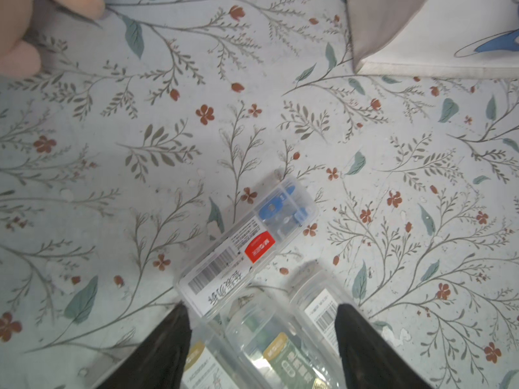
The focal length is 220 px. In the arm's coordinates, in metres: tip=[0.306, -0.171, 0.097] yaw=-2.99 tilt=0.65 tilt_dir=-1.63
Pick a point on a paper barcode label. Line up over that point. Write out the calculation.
Paper barcode label: at (321, 311)
Where the gripper would land: (253, 277)
Error right in the picture ≈ 0.054 m
Error up in the picture ≈ -0.025 m
Picture right, in the arm's axes = (cos(yaw), sin(yaw)) = (cos(-2.99), sin(-2.99)) = (-0.989, -0.151)
Picture up, in the arm's axes = (-sin(yaw), cos(yaw)) = (0.151, -0.989)
Move = error right × picture right + error up × picture up = 0.054 × (-0.989, -0.151) + (-0.025) × (0.151, -0.989) = (-0.057, 0.017) m
Goal = tip + move = (0.306, -0.171) + (-0.057, 0.017) = (0.249, -0.154) m
Distance to move = √((-0.057)² + 0.017²) = 0.059 m
Already lined up (within 0.02 m)? 0.059 ≥ 0.02, so no
